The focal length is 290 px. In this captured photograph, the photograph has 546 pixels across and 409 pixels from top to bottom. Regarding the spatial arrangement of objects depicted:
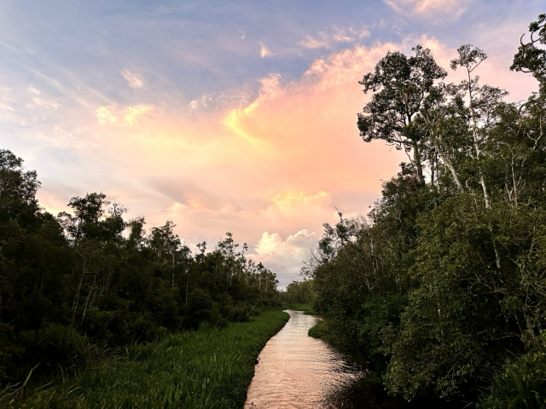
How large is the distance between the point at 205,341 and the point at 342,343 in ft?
34.2

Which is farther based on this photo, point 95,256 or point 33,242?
point 95,256

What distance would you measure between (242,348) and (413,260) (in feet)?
44.8

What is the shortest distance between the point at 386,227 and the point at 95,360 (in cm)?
1955

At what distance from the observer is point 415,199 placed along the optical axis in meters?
20.0

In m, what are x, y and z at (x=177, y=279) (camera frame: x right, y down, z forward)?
(-11.75, 9.24, 34.94)

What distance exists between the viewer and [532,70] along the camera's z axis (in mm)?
21906

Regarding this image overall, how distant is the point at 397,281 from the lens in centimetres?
1859

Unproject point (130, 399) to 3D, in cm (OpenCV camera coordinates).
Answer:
(-452, 616, 902)

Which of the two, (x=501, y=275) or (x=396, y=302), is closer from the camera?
(x=501, y=275)

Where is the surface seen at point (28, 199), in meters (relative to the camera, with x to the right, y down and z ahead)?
(-25.32, -0.49, 29.56)

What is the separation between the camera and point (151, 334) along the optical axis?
20.5 metres

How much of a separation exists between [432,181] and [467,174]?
8548mm

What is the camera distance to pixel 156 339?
20109 mm

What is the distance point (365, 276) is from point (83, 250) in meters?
18.3

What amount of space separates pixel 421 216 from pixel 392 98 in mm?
15356

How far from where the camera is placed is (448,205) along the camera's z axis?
38.1ft

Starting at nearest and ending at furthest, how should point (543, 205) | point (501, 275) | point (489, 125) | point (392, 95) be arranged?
1. point (501, 275)
2. point (543, 205)
3. point (489, 125)
4. point (392, 95)

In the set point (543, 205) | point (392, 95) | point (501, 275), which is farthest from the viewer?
point (392, 95)

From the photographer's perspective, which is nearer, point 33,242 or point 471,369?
point 471,369

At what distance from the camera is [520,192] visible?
14.5m

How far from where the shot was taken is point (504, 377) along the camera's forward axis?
332 inches

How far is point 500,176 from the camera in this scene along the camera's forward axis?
1512 cm
